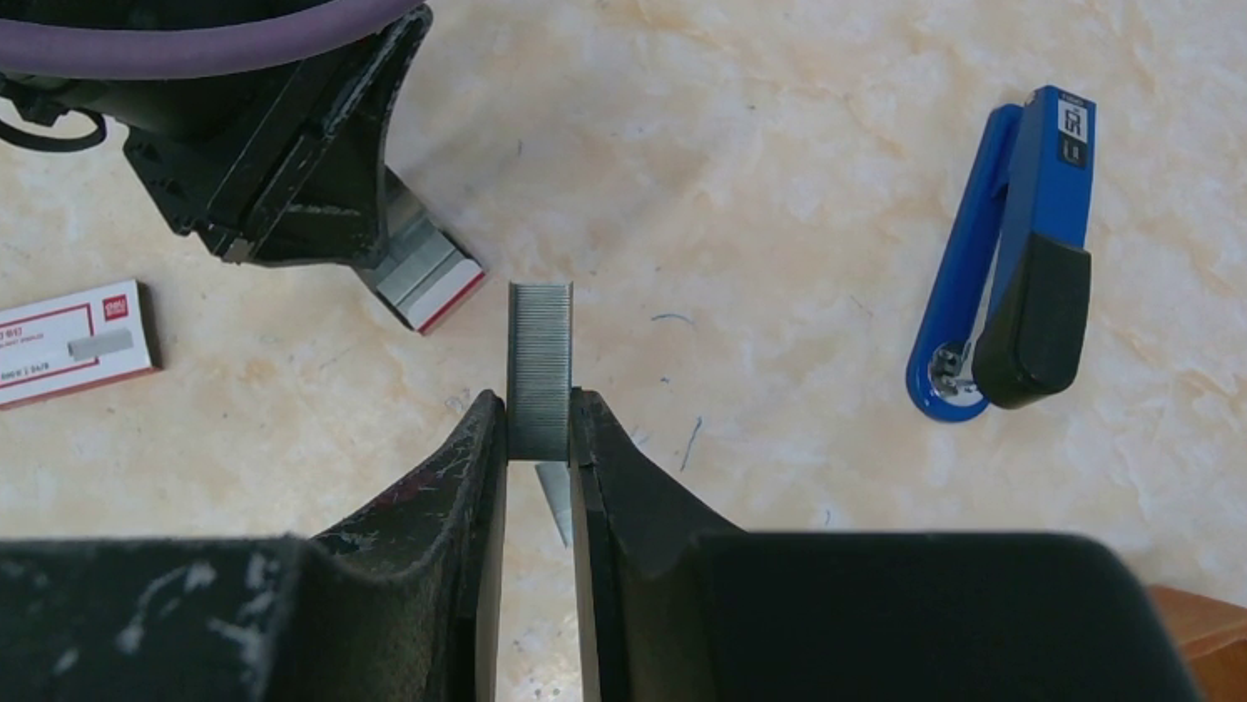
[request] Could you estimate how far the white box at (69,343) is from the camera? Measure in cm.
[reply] 29.8 cm
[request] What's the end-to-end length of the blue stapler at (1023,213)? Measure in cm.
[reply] 14.4 cm
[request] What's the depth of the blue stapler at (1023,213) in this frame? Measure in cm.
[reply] 28.9 cm
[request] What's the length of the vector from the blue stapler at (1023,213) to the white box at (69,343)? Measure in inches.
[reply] 15.6 in
